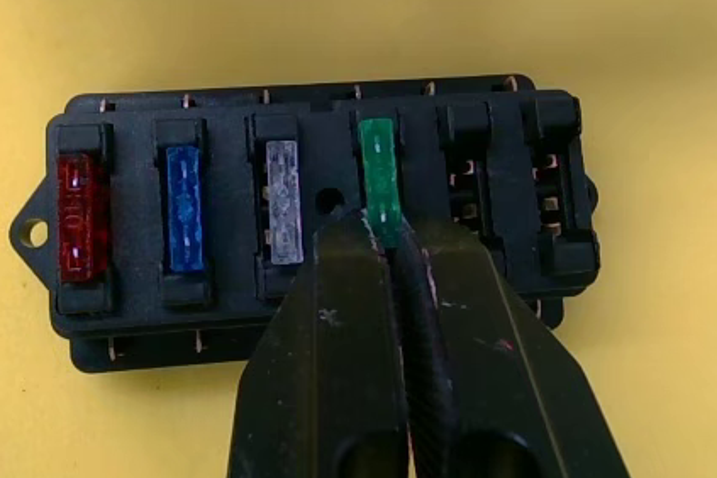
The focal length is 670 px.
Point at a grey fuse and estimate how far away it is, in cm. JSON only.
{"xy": [285, 200], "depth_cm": 10.5}
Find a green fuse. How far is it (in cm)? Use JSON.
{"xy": [375, 183], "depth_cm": 10.4}
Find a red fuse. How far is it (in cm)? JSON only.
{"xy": [82, 216], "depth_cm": 10.0}
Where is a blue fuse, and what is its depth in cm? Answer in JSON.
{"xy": [183, 209], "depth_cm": 10.2}
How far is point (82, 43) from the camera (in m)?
0.13
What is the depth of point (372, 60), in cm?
13.9
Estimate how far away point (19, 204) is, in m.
0.13
